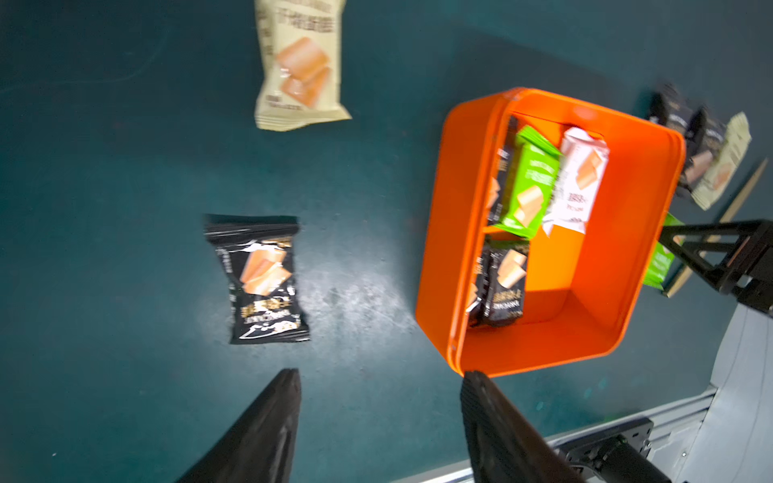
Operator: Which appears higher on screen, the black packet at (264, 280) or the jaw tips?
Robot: the black packet at (264, 280)
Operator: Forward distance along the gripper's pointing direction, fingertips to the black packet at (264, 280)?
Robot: 7.6 cm
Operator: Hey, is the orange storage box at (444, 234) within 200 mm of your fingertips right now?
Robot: yes
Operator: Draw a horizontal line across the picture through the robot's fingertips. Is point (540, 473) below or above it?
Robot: below
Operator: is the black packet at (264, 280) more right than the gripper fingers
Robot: no
